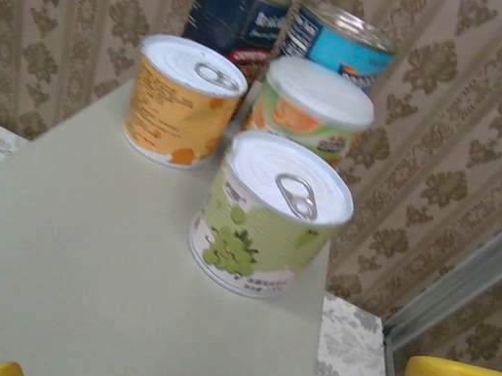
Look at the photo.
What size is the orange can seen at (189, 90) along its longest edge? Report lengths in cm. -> 9.3
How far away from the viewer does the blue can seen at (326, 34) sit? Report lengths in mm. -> 268
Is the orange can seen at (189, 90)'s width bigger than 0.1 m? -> No.
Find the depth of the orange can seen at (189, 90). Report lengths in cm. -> 23.4
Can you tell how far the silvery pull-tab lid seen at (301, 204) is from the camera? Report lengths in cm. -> 19.0
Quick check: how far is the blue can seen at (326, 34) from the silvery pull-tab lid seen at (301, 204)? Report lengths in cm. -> 15.3
